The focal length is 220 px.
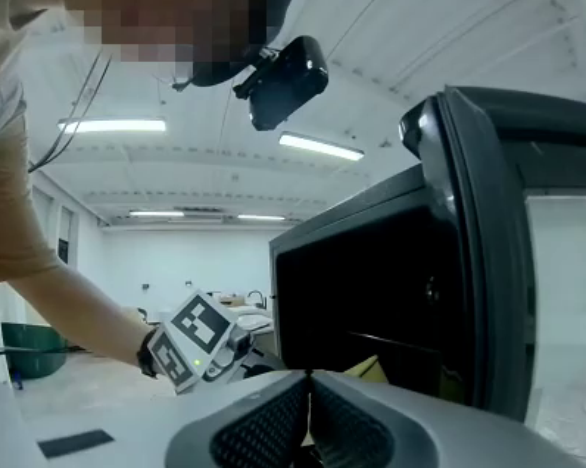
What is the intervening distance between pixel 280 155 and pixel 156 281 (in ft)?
14.415

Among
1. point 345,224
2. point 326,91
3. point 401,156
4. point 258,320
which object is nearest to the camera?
point 345,224

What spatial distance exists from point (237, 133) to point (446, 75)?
103.07 inches

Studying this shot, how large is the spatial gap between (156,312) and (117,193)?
9.893 feet

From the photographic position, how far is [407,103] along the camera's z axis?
2.258 m

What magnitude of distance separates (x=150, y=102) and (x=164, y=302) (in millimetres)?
4714

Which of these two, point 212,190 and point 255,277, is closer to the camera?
point 212,190

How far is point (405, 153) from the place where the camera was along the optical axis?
3.478 metres

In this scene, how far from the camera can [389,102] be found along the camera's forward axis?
6.973ft

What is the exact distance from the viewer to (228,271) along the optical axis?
563.7 cm

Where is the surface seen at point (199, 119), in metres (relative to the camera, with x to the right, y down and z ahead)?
(-1.173, -1.435, 2.609)

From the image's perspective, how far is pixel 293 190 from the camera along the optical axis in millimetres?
5019

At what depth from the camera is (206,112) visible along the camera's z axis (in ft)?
8.183

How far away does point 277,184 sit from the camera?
4.690 m

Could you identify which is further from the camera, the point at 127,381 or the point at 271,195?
the point at 271,195

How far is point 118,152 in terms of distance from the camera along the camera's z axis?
2.891 meters

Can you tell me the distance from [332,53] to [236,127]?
5.024 feet

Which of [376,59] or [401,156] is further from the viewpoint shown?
[401,156]

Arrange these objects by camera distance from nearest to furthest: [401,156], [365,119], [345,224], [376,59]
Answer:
[345,224] < [376,59] < [365,119] < [401,156]

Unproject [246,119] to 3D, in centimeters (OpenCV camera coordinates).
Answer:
(-59.7, -144.8, 271.4)

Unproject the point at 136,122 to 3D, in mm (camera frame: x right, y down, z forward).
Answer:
(-1632, -1180, 2011)

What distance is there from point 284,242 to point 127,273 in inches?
251.76

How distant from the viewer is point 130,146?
9.514ft
